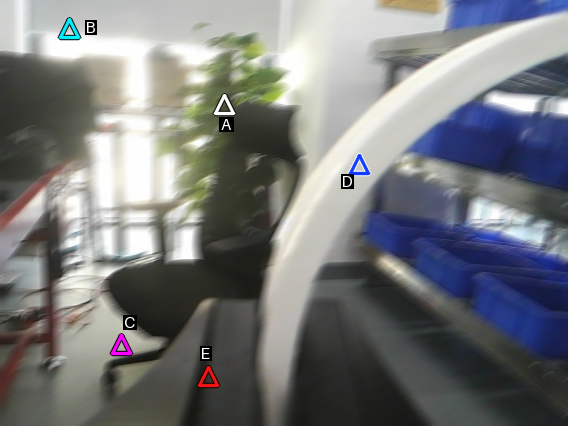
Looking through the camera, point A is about 2.95 m away.
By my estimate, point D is 0.08 m from the camera.
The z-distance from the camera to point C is 2.14 m.
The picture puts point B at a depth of 2.92 m.
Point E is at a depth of 0.08 m.
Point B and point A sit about 1.05 m from each other.
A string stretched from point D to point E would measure 0.04 m.
